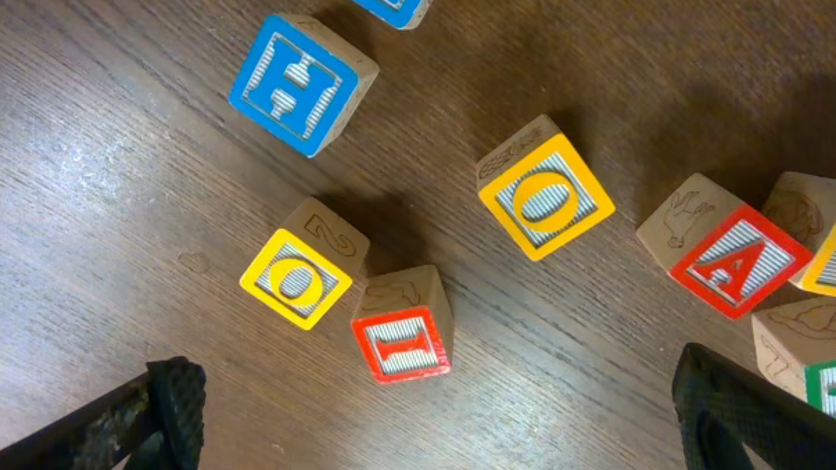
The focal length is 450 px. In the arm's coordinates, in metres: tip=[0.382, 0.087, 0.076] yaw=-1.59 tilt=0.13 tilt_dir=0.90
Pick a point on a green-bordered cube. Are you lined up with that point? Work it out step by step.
Green-bordered cube: pixel (835, 377)
Spot straight below the gripper: (445, 229)
Gap right in the image ≈ 0.132 m
Gap up in the image ≈ -0.034 m
Image right, in the arm's axes = (cos(yaw), sin(yaw)) = (cos(-1.59), sin(-1.59)) = (-0.019, -1.000)
Image up, in the arm's axes = (-sin(yaw), cos(yaw)) = (1.000, -0.019)
Move = gap right × image right + gap up × image up = 0.132 × (-0.019, -1.000) + (-0.034) × (1.000, -0.019) = (-0.037, -0.131) m
Target = tip + move = (0.382, 0.087) + (-0.037, -0.131) = (0.345, -0.044) m
Distance to move = √((-0.037)² + (-0.131)²) = 0.136 m
Lined up (within 0.02 m)? 0.136 ≥ 0.02, so no
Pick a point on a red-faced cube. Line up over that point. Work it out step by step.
Red-faced cube: pixel (404, 322)
Spot straight below the gripper: (445, 229)
Gap right in the image ≈ -0.012 m
Gap up in the image ≈ -0.023 m
Image right, in the arm's axes = (cos(yaw), sin(yaw)) = (cos(-1.59), sin(-1.59)) = (-0.019, -1.000)
Image up, in the arm's axes = (-sin(yaw), cos(yaw)) = (1.000, -0.019)
Move = gap right × image right + gap up × image up = -0.012 × (-0.019, -1.000) + (-0.023) × (1.000, -0.019) = (-0.023, 0.012) m
Target = tip + move = (0.382, 0.087) + (-0.023, 0.012) = (0.359, 0.099) m
Distance to move = √((-0.023)² + 0.012²) = 0.026 m
Already lined up (within 0.02 m)? 0.026 ≥ 0.02, so no
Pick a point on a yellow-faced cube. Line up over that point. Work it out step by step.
Yellow-faced cube: pixel (542, 194)
Spot straight below the gripper: (445, 229)
Gap right in the image ≈ 0.030 m
Gap up in the image ≈ 0.026 m
Image right, in the arm's axes = (cos(yaw), sin(yaw)) = (cos(-1.59), sin(-1.59)) = (-0.019, -1.000)
Image up, in the arm's axes = (-sin(yaw), cos(yaw)) = (1.000, -0.019)
Move = gap right × image right + gap up × image up = 0.030 × (-0.019, -1.000) + 0.026 × (1.000, -0.019) = (0.025, -0.030) m
Target = tip + move = (0.382, 0.087) + (0.025, -0.030) = (0.407, 0.057) m
Distance to move = √(0.025² + (-0.030)²) = 0.039 m
Already lined up (within 0.02 m)? 0.039 ≥ 0.02, so no
